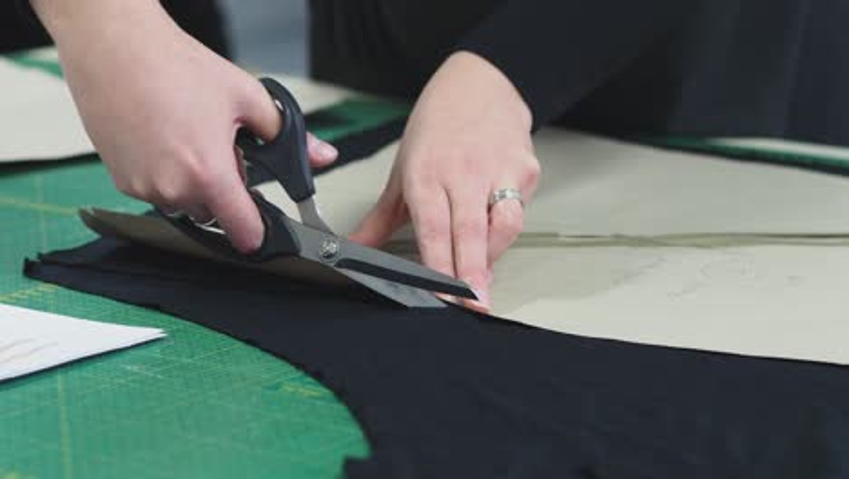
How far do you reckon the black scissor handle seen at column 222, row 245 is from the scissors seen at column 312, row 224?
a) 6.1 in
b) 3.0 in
b
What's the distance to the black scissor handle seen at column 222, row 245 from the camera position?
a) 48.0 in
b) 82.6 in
a
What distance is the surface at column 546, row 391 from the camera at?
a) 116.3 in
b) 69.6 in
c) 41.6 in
c
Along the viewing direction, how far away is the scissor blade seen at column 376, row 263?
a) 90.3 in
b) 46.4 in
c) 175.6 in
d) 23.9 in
b
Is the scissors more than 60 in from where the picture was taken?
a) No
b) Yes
a
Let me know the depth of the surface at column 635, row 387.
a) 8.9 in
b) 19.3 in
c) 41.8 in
c
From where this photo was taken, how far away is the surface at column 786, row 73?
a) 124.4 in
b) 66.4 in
b
